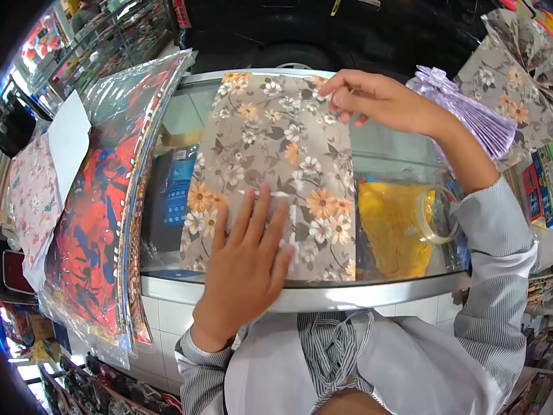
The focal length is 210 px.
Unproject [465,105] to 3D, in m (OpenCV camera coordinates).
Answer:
(0.263, -0.151, 0.185)

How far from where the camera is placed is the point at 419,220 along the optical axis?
0.806ft

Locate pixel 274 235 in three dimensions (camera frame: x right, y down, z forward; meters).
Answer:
(-0.002, 0.031, 0.236)

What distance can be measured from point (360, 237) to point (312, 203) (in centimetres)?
21.8

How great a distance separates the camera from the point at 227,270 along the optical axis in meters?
0.205

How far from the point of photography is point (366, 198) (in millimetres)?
429

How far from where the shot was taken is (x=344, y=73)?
7.33 inches

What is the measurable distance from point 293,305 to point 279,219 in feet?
0.336

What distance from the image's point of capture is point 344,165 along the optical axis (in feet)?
0.860

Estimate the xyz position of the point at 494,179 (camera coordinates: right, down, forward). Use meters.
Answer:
(0.213, -0.031, 0.124)

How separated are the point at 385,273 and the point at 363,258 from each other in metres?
0.056

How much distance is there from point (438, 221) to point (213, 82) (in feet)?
1.938

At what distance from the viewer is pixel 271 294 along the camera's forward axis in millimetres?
207

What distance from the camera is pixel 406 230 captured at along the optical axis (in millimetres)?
402

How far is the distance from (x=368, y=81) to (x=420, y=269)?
0.382 meters

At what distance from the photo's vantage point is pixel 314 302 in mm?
227

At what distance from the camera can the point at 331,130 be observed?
0.276 m
